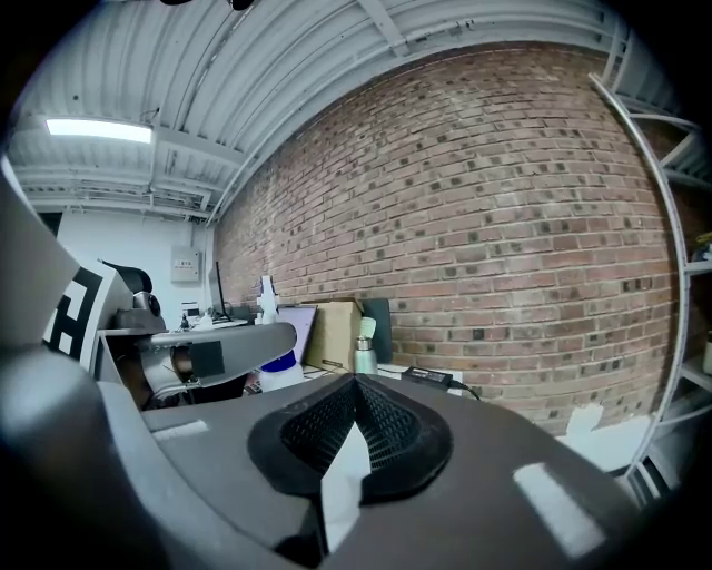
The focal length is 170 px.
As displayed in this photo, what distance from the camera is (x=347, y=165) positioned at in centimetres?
79.8

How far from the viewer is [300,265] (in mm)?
990

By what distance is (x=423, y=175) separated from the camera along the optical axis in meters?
0.60

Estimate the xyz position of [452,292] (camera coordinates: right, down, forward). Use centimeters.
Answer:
(34.0, 2.5, 55.6)

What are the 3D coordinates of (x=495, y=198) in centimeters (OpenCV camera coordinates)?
(49.2, -30.8, 45.9)

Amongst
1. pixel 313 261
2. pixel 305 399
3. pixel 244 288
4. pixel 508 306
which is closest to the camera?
pixel 305 399

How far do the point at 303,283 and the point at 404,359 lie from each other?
2.268ft

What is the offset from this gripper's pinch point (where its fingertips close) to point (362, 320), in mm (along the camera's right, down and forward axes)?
(24, 68, 471)

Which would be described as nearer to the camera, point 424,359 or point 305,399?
point 305,399

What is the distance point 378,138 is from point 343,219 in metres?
0.47

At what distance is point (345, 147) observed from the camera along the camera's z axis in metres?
0.80

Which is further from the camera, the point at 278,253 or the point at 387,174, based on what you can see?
the point at 278,253

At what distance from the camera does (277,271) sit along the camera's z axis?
3.725 feet

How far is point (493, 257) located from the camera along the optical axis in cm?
47.8

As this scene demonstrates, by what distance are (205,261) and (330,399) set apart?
10.932 feet

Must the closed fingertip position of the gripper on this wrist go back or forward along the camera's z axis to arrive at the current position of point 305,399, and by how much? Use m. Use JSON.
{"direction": "back", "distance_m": 0.030}

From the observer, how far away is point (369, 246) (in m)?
0.74

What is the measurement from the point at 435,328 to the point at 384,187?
2.089ft

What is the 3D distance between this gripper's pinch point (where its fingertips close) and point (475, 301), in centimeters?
58.2

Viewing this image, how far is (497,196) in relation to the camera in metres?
0.45

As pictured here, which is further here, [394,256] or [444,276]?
[394,256]

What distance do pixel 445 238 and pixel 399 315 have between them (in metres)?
0.34

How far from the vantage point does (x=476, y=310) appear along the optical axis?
0.51 meters

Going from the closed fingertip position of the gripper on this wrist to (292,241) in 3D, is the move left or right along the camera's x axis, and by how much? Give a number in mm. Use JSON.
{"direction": "left", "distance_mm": 421}

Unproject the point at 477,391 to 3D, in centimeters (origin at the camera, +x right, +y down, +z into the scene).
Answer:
(45.1, 39.7, 48.8)

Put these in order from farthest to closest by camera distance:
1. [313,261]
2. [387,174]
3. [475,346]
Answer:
[313,261] → [387,174] → [475,346]

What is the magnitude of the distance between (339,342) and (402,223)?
518mm
